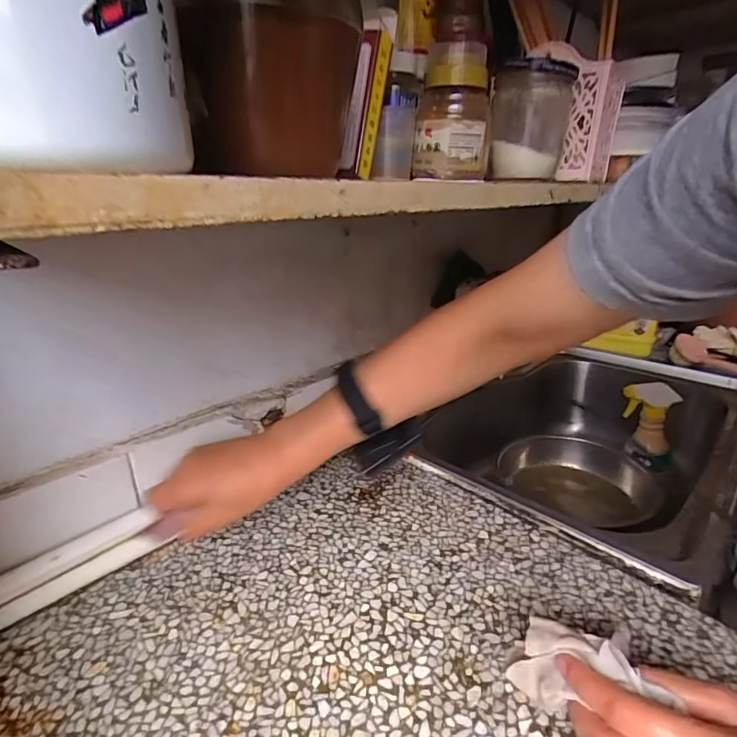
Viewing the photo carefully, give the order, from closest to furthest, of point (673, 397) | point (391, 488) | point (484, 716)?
point (484, 716)
point (391, 488)
point (673, 397)

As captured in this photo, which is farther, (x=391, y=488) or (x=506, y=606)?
(x=391, y=488)

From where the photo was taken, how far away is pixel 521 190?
34.6 centimetres

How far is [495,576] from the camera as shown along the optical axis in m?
0.409

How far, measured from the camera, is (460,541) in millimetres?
449

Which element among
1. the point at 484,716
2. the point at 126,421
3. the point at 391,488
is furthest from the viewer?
the point at 391,488

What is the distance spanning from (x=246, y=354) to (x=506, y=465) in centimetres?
51.0

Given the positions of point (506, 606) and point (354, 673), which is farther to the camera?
point (506, 606)

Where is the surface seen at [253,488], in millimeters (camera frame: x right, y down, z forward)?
(-102, 106, 398)

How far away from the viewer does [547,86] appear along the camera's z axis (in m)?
0.427

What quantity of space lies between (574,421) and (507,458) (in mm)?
229

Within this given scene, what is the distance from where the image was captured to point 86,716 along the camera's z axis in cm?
30.3

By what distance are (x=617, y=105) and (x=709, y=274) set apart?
365 millimetres

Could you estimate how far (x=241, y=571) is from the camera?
41.7 cm

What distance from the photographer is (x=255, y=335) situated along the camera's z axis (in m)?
0.512

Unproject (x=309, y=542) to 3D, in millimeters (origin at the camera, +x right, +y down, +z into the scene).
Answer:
(-59, 174, 450)

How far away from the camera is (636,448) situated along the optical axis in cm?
74.6

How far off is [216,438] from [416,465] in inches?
9.62

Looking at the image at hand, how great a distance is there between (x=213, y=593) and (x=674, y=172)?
451mm

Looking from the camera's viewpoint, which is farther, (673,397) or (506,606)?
(673,397)

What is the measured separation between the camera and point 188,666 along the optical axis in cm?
33.4

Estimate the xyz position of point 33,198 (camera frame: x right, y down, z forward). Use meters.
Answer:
(-0.100, -0.051, 0.135)

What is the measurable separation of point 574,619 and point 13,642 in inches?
17.53
